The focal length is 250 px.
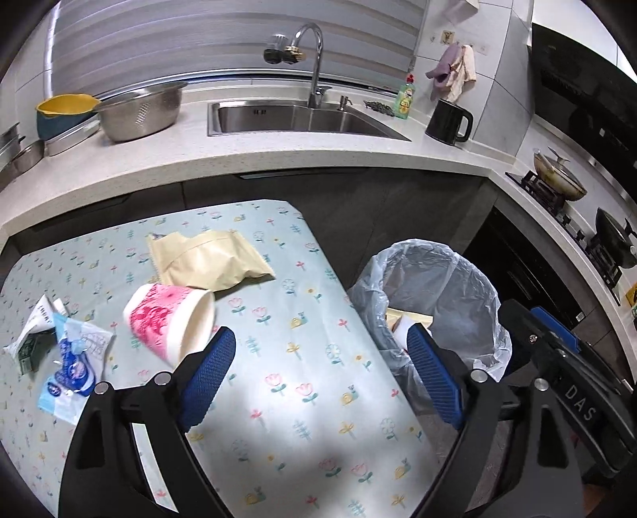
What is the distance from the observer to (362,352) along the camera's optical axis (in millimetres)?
244

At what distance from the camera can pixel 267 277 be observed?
29.5cm

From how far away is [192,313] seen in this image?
0.194 meters

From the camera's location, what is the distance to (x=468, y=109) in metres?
0.735

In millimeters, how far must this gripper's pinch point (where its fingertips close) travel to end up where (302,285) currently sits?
167

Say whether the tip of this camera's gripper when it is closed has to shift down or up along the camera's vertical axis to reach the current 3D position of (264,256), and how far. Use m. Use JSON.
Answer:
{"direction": "up", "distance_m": 0.037}

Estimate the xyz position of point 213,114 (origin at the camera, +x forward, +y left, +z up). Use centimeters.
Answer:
(58.0, 31.1, 42.3)

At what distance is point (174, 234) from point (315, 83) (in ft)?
2.555

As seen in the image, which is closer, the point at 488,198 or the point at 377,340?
the point at 377,340

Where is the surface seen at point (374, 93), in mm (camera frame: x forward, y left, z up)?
(973, -269, 799)

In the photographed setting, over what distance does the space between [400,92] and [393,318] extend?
3.155 feet

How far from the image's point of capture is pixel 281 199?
514 mm

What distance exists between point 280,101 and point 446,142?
65.2cm

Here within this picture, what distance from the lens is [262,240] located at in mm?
339

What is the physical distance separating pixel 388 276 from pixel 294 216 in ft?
0.604

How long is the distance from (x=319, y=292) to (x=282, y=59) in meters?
0.629

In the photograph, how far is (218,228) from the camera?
1.122ft

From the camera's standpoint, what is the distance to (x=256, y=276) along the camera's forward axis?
27.8cm

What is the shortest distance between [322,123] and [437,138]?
0.448 metres

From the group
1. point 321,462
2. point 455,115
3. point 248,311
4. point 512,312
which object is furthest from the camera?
point 455,115

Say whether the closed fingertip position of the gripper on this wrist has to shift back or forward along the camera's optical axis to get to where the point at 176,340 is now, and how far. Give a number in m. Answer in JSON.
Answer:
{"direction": "forward", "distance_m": 0.047}

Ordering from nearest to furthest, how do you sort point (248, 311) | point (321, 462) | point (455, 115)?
point (321, 462), point (248, 311), point (455, 115)

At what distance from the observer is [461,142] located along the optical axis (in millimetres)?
804

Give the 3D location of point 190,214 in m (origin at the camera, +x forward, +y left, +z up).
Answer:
(0.355, 0.209, 0.070)

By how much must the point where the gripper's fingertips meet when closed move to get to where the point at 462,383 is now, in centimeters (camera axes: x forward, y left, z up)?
(-6.3, -5.1, -1.0)

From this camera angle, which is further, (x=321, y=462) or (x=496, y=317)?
(x=496, y=317)

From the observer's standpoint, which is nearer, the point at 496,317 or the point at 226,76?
the point at 496,317
